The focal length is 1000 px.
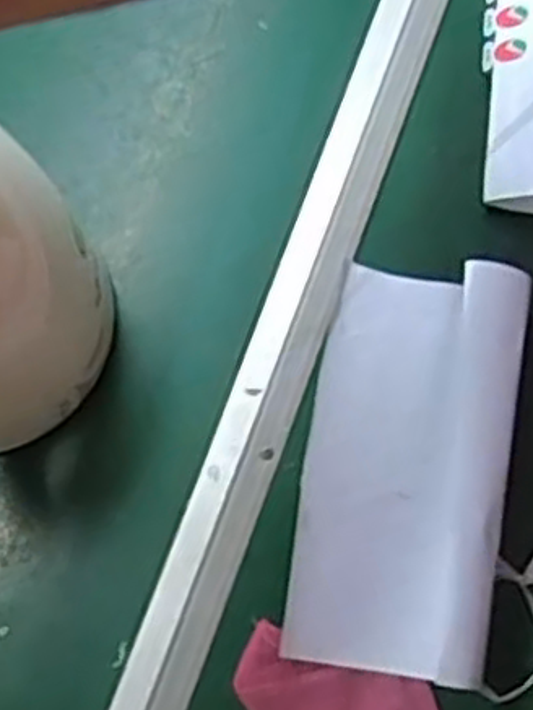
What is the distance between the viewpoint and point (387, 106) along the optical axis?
0.616 meters

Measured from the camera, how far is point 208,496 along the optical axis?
1.874 feet

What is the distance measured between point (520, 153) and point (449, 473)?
0.645 ft

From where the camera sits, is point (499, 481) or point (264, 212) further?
point (264, 212)

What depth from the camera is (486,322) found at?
0.560 m

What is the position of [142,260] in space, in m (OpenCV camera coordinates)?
(-0.076, -0.057, 0.616)

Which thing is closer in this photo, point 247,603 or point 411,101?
point 247,603

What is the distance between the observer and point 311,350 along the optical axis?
58.8 centimetres

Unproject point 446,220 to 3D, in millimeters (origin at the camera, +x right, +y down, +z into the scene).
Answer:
(111, -83, 617)

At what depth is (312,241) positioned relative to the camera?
0.598 metres

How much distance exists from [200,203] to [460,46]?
0.190 m

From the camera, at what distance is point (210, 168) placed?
0.633 m

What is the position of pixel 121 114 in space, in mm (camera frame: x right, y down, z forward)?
(-90, -148, 627)

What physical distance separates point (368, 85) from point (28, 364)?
0.888 feet

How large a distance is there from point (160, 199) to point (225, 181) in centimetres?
4.3

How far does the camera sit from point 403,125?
61.7 cm

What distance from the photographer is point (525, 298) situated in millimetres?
561

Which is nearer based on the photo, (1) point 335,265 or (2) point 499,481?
(2) point 499,481

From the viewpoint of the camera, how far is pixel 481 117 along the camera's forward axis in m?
0.625

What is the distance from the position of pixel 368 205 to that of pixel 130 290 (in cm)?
15.3

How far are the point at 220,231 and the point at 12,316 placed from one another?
0.174m
